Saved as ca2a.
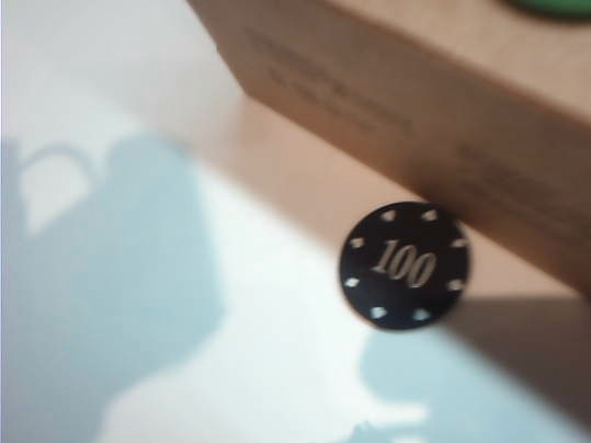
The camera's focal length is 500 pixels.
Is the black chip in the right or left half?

Right

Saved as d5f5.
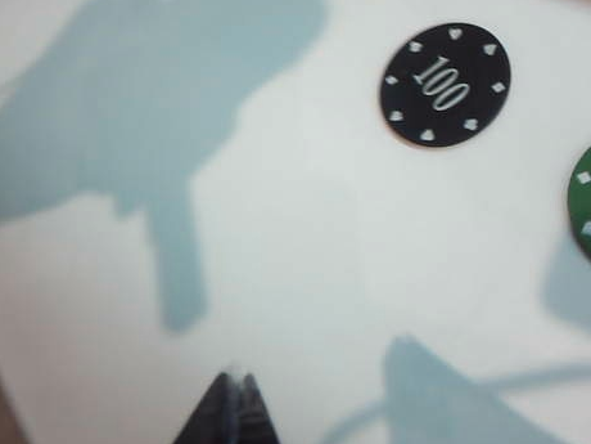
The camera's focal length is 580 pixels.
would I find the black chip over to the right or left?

Right

